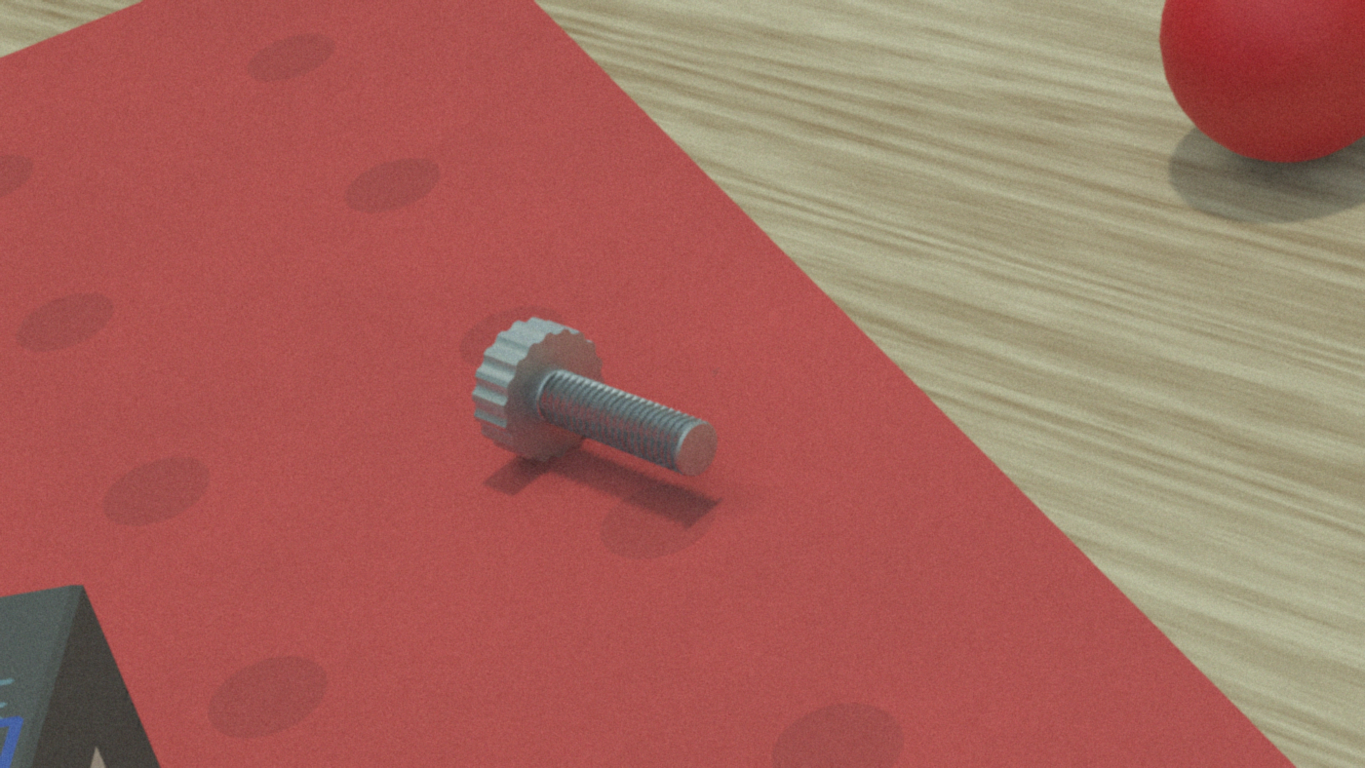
Estimate the real-world distance between the bolt at (571, 401) and the spot at (588, 385). In cm, please. Format: JSON
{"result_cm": 0.3}
Now find how far the spot at (998, 427) is from the spot at (946, 693). In cm, please. Format: JSON
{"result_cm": 5.5}
How far does the spot at (590, 372) sit from the spot at (302, 328) (cm)? Format: JSON
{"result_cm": 6.4}
Let me check the distance from the spot at (535, 406) to the spot at (118, 640). In cm, please. Format: JSON
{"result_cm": 6.6}
Depth reading at the spot at (590, 372) (cm)? Format: JSON
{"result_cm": 45.9}
If I'm looking through this camera, how far away is the bolt at (571, 401) (cm)? Format: JSON
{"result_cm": 44.8}
What distance is the spot at (535, 406) from the camera at (cm)? Format: JSON
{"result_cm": 45.3}
How far from the camera would you say the spot at (998, 427) is (cm)? Format: JSON
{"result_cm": 44.3}
